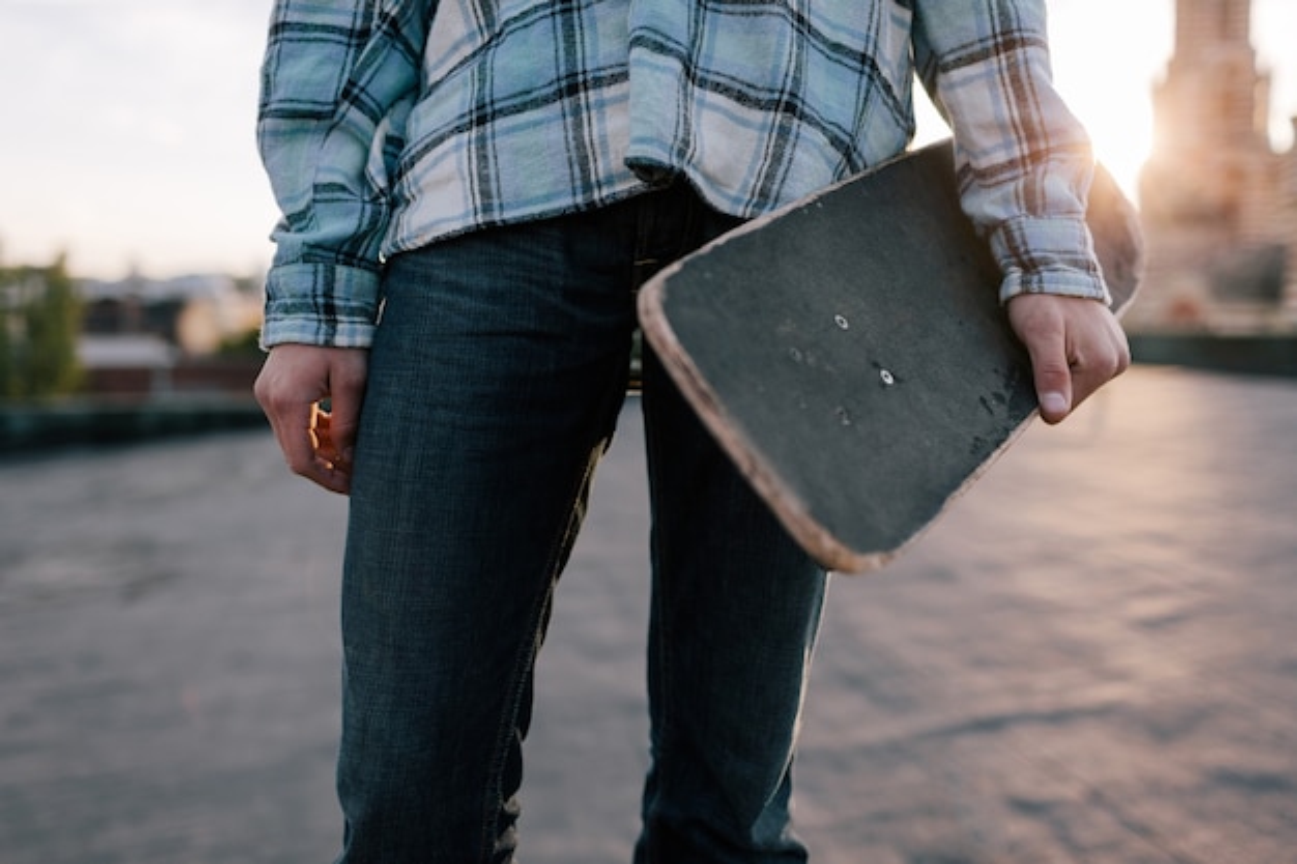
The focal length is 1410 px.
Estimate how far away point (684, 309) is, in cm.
98.2
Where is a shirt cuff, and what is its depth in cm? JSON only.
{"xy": [320, 305], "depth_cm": 116.0}
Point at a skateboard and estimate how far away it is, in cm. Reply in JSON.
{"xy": [862, 353], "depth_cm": 110.1}
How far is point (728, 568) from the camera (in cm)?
124.0
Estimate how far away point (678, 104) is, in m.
1.08
